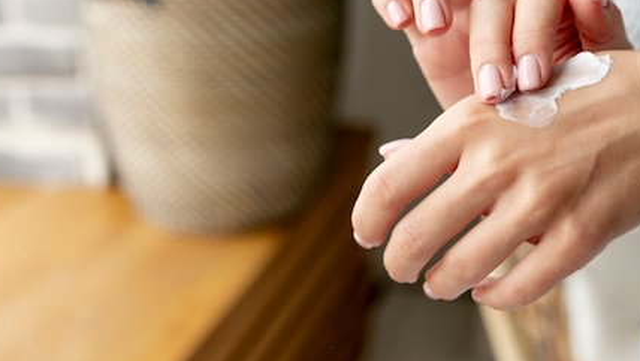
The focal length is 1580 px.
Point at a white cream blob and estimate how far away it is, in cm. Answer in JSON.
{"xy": [555, 89], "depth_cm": 74.3}
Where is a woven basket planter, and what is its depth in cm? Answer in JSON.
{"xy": [217, 81], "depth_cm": 150.2}
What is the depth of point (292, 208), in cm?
164.2
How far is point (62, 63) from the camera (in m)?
1.66
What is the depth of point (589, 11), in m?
0.81
